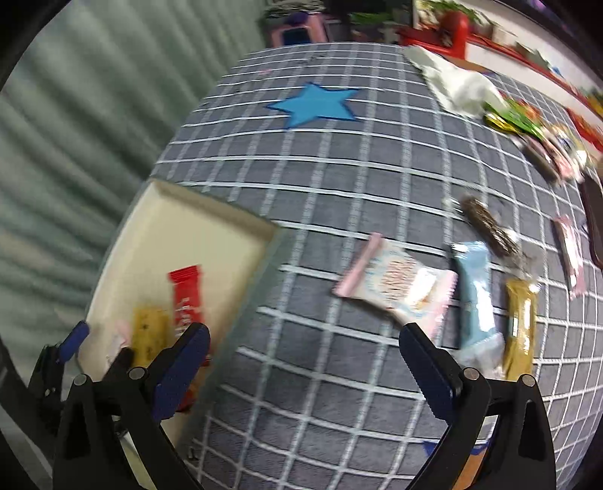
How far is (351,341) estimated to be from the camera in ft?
0.52

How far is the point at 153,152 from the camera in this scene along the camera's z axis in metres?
0.54

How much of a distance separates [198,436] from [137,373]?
0.532 feet

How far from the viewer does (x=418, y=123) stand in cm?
20.8

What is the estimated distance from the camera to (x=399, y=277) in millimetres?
149

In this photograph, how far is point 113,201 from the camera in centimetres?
44.2

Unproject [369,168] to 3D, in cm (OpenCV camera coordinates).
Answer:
(6.2, -8.4, 20.1)

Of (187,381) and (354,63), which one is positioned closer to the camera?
(187,381)

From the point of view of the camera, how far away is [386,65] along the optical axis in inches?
10.22

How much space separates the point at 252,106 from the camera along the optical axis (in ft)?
0.90

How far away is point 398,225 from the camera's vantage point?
17.9cm

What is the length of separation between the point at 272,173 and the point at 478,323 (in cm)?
22.8

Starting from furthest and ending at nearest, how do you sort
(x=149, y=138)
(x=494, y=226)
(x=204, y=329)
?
(x=149, y=138)
(x=494, y=226)
(x=204, y=329)

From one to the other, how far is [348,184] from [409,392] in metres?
0.18

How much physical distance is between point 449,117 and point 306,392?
1.077 feet

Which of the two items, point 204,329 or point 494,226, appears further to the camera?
point 494,226

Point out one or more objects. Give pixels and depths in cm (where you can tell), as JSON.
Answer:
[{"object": "gold bar", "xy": [522, 320]}, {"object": "light blue bar", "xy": [475, 298], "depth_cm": 13.5}, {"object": "grey checked tablecloth", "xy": [339, 158], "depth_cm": 21.1}]

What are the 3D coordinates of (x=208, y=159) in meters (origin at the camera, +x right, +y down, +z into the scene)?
(-0.119, -0.123, 0.255)
